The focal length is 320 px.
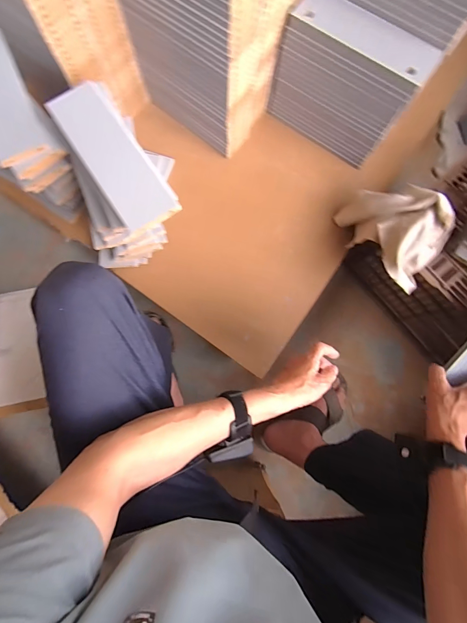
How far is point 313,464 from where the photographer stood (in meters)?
0.679

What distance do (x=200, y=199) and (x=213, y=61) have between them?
0.986 feet

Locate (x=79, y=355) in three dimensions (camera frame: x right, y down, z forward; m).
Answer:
(-0.181, 0.051, 0.366)

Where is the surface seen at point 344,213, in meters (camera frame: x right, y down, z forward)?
(0.258, -0.233, 0.744)

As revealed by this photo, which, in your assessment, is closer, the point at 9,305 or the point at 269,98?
the point at 9,305

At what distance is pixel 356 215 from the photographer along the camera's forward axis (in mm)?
718

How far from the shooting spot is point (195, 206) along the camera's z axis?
2.555 ft

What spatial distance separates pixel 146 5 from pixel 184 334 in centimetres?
68.2

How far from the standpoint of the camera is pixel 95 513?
0.269 m

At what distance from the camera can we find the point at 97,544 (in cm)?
25.2

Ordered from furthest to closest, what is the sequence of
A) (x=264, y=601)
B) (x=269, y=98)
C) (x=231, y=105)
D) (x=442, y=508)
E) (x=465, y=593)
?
(x=269, y=98), (x=231, y=105), (x=442, y=508), (x=465, y=593), (x=264, y=601)

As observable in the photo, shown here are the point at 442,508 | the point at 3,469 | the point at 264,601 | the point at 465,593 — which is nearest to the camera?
the point at 264,601

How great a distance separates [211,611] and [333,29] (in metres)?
0.808

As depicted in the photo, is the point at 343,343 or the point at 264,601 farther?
the point at 343,343

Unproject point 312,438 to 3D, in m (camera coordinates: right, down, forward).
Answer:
(0.164, 0.266, 0.698)

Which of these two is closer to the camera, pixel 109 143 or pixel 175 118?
pixel 109 143

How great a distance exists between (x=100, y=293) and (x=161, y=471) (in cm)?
22.1

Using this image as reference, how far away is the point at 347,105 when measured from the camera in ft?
2.142

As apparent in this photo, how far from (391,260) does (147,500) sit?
22.22 inches

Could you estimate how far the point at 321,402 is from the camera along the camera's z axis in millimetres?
788

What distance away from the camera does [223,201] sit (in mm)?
779

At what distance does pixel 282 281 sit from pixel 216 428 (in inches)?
15.68

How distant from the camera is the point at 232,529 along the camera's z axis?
0.369 meters
